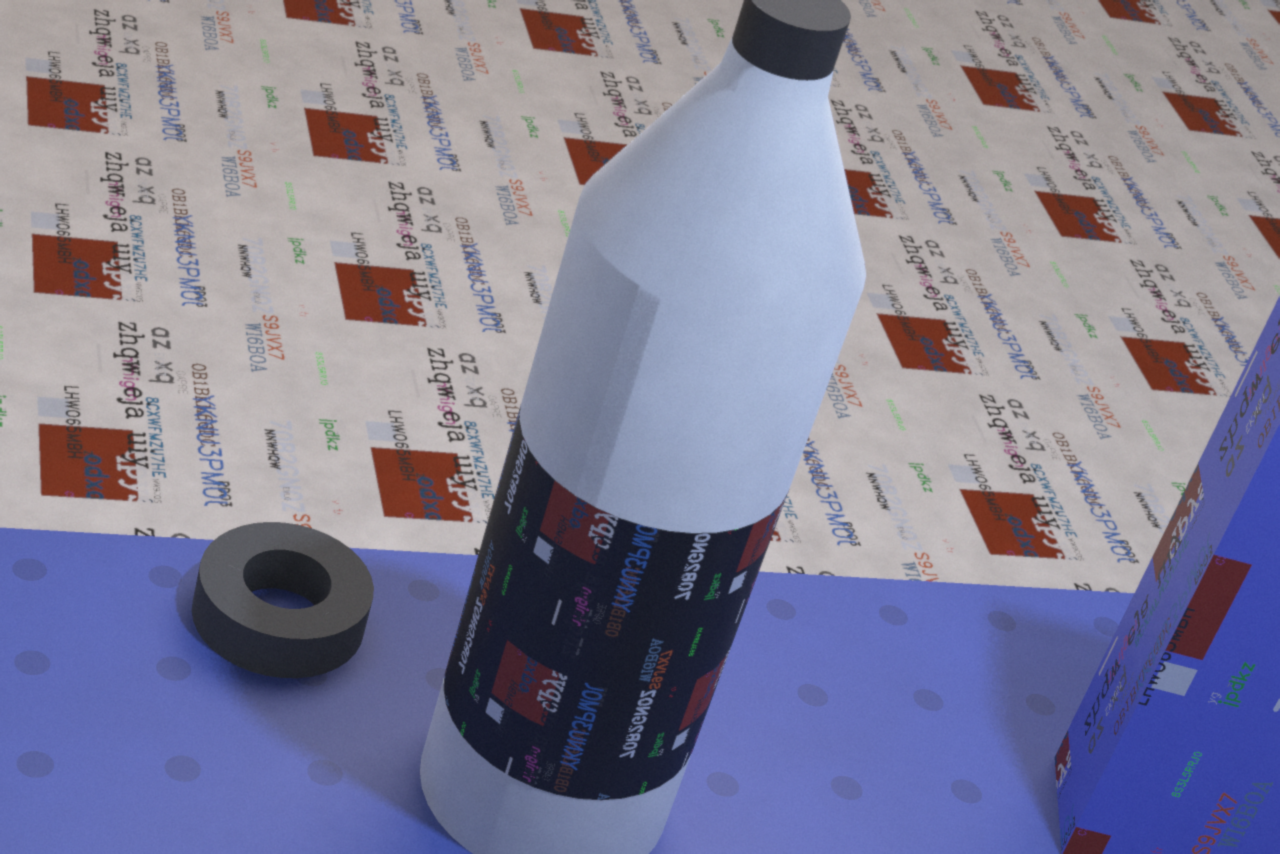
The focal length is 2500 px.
Pixel (3, 162) sits 107.0 in from the camera.
The bottle seen at (652, 453) sits 28.8 in from the camera.
Pixel (1190, 23) sits 151.4 in from the camera.
